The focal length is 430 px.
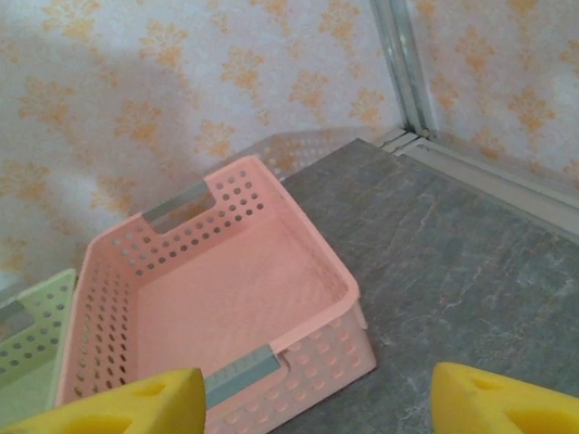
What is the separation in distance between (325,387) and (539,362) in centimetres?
14.0

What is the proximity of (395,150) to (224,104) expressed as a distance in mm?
241

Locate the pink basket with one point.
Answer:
(321, 282)

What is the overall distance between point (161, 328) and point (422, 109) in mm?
457

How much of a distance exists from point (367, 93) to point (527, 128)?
0.748 feet

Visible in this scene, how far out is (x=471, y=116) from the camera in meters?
0.532

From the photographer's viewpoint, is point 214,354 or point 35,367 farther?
point 35,367

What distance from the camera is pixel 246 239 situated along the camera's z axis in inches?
19.99

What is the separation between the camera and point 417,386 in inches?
11.04

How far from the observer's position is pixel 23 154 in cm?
48.8

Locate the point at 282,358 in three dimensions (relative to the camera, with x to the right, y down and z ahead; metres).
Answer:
(-0.004, 0.085, 0.253)

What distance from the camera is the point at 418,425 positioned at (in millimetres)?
259

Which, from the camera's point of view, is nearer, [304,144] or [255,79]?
[255,79]

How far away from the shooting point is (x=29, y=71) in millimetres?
461

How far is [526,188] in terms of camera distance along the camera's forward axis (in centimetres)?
42.3

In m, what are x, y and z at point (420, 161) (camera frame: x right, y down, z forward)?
(0.170, -0.072, 0.540)

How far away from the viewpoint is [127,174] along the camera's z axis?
535 millimetres

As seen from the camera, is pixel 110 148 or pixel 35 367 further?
pixel 110 148
